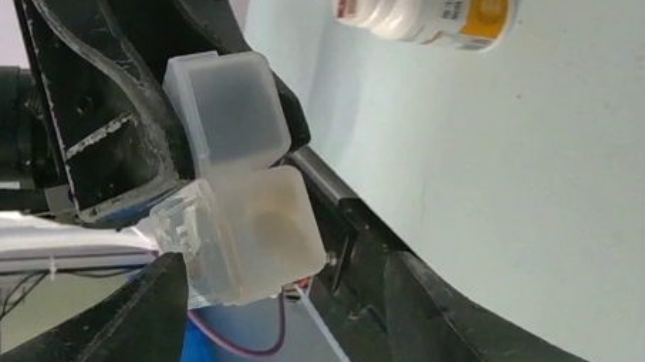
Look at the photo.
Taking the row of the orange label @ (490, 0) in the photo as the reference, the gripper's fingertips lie below it.
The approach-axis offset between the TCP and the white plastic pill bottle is 22 cm.
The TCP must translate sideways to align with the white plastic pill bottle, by 7 cm right.
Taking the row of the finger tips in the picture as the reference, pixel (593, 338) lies below it.
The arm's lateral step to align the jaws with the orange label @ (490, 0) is 12 cm right.
